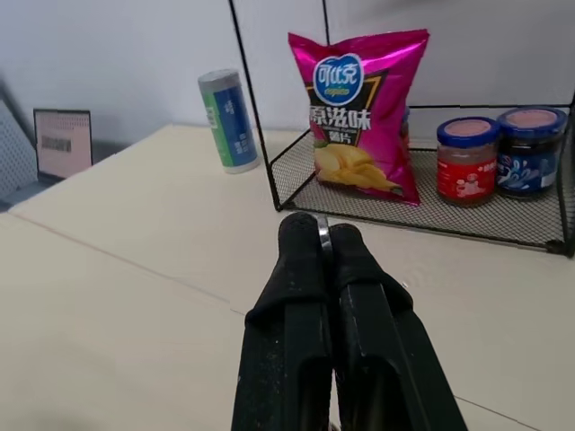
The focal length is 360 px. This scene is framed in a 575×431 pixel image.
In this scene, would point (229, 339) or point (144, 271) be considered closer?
point (229, 339)

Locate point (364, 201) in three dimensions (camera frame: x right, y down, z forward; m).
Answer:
(0.096, -0.019, 0.421)

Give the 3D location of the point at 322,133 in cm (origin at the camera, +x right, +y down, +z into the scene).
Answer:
(4.2, -9.0, 37.9)

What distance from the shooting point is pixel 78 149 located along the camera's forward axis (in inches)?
38.18

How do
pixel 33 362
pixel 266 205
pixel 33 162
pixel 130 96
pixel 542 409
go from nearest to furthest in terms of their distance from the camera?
pixel 542 409 < pixel 33 362 < pixel 266 205 < pixel 130 96 < pixel 33 162

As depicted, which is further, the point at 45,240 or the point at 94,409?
the point at 45,240

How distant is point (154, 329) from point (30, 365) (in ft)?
0.37

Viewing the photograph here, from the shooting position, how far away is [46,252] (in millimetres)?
467

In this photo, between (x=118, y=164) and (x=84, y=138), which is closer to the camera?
(x=118, y=164)

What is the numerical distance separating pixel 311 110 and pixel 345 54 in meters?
0.06

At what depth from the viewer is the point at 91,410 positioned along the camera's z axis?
26.1 centimetres

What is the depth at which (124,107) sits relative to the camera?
0.92 meters

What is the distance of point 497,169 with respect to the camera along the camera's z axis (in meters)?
0.37

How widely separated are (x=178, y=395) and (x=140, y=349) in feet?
0.21

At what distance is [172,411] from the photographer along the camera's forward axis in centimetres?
24.8

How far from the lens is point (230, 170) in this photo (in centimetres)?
55.6

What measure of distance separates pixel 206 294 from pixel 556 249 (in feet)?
1.03

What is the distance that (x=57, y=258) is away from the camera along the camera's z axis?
45.1cm

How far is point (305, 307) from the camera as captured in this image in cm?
6.1

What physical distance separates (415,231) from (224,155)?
31.1cm

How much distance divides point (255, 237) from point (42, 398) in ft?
0.77

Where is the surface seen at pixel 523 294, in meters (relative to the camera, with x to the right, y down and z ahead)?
(0.187, 0.061, 0.275)

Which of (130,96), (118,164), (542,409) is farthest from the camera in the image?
(130,96)
